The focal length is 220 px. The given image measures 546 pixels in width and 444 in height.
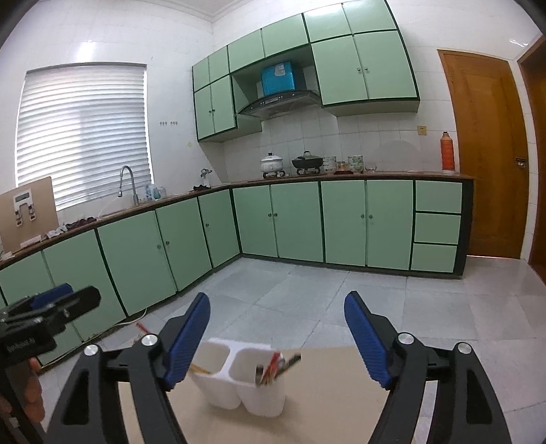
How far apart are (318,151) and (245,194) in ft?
2.853

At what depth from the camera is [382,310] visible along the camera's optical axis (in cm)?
117.5

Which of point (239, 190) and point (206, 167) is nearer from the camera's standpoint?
point (239, 190)

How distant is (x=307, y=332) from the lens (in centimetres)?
112.7

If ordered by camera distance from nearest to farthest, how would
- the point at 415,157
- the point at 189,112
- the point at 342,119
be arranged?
the point at 415,157 → the point at 342,119 → the point at 189,112

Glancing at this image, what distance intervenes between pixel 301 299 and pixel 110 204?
1.822 m

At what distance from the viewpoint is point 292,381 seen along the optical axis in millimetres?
341

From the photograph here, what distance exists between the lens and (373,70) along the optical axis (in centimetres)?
129.1

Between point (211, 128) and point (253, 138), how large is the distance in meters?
0.542

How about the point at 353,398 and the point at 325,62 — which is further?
the point at 325,62

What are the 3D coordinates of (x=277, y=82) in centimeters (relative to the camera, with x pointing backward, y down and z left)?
(-189.6, -139.1, -3.4)

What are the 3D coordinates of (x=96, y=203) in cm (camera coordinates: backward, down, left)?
(-150.2, -19.4, 155.0)

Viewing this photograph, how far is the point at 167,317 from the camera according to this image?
1.378 metres

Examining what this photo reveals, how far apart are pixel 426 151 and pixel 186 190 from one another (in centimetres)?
250.7

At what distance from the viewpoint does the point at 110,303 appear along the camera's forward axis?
3.861 ft

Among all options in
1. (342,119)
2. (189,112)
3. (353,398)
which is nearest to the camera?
(353,398)

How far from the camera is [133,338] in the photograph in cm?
112.5

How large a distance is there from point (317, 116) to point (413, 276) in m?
1.767

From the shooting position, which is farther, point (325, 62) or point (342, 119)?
point (342, 119)

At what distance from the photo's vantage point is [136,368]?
0.199ft

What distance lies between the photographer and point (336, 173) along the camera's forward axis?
171.0cm

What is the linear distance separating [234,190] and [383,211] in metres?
1.421

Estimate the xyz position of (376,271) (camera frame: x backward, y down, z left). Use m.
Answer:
(-1.636, 0.391, -0.839)
